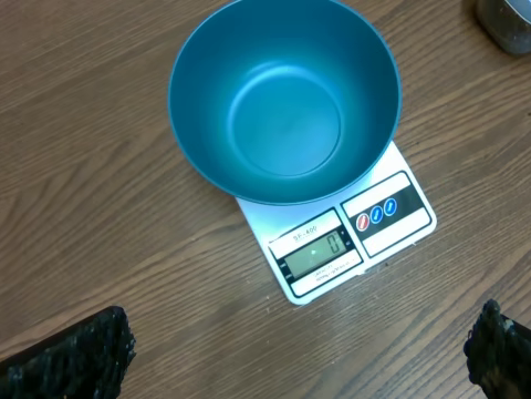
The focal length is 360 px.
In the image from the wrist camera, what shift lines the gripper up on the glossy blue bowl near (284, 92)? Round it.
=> left 2cm; up 2cm
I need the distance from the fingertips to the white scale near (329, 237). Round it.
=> ~22cm
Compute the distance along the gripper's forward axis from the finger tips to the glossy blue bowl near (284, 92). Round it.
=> ~27cm
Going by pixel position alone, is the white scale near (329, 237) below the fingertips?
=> no
